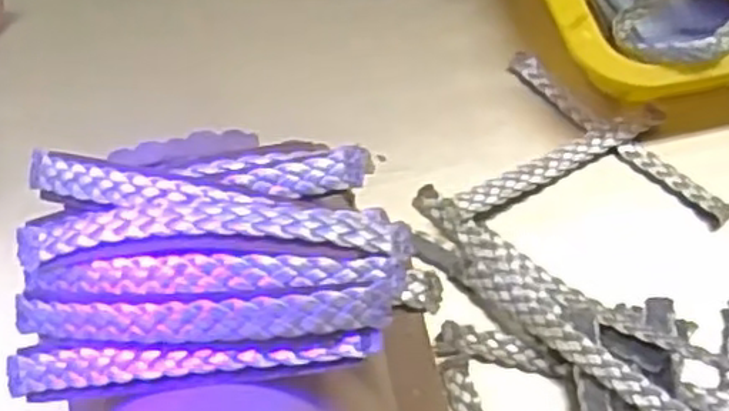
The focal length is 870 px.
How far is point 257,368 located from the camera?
27.5 cm

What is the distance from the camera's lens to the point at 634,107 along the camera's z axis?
47.4 centimetres

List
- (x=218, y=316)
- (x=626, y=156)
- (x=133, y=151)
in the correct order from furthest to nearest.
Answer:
1. (x=626, y=156)
2. (x=133, y=151)
3. (x=218, y=316)

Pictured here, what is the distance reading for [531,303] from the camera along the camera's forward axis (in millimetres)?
402

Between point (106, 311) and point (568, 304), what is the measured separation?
0.218 metres

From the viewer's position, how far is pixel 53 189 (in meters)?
0.312

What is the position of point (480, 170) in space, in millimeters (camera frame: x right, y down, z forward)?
(57, -18, 441)

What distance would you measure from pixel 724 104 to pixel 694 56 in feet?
0.140

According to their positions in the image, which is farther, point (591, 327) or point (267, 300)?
point (591, 327)

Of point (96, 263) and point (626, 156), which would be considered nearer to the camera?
point (96, 263)

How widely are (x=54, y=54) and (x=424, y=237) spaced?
233 mm

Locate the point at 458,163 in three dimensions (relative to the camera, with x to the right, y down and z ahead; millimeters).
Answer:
(47, -22, 444)

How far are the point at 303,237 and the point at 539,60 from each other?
0.249m

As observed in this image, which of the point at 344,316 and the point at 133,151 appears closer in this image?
the point at 344,316

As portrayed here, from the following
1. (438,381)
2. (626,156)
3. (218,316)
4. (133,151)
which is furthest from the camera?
(626,156)

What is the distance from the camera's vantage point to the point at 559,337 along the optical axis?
39.4 cm

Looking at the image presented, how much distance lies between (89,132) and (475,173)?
0.672ft

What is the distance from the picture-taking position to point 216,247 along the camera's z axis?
0.904 ft

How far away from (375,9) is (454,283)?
176 millimetres

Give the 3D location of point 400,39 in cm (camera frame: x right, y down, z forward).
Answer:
(2.0, -9.5, 49.3)

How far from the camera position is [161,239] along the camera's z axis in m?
0.278

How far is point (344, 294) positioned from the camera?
273mm

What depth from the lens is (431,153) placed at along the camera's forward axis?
17.76 inches
